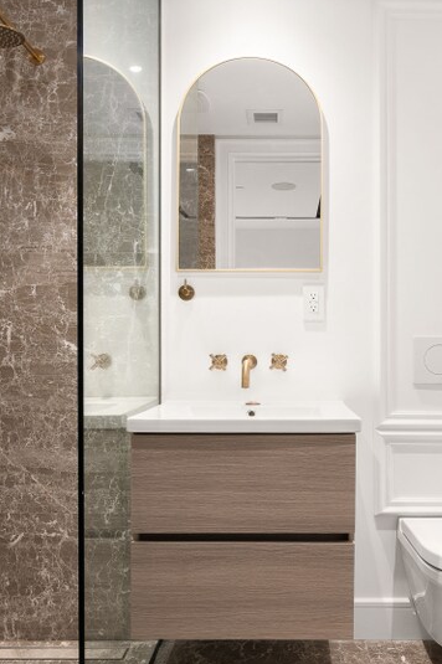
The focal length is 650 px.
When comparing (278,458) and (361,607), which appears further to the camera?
(361,607)

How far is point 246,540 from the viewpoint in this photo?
183 centimetres

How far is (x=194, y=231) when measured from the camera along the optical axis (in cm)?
243

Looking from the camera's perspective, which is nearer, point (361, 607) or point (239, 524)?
point (239, 524)

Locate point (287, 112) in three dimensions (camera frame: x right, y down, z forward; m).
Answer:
(0.25, -0.81, 2.41)

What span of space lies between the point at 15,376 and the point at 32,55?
1146 millimetres

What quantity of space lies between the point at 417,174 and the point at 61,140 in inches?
52.0

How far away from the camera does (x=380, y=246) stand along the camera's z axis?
236 cm

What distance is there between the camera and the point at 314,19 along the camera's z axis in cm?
243

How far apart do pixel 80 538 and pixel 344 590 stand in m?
0.80

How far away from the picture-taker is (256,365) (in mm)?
2407

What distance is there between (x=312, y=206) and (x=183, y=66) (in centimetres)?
71

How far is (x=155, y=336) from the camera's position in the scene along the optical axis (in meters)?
2.34

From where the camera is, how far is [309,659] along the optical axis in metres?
2.14

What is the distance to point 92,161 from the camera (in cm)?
154

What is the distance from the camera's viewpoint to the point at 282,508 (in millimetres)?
1794

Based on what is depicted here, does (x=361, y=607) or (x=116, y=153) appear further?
(x=361, y=607)

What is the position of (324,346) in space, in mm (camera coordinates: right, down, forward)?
(388, 57, 2391)

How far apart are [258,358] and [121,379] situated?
74 cm

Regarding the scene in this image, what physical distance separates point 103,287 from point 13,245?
0.97 metres

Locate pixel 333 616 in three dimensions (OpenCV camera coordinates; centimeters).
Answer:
(32, 80, 178)
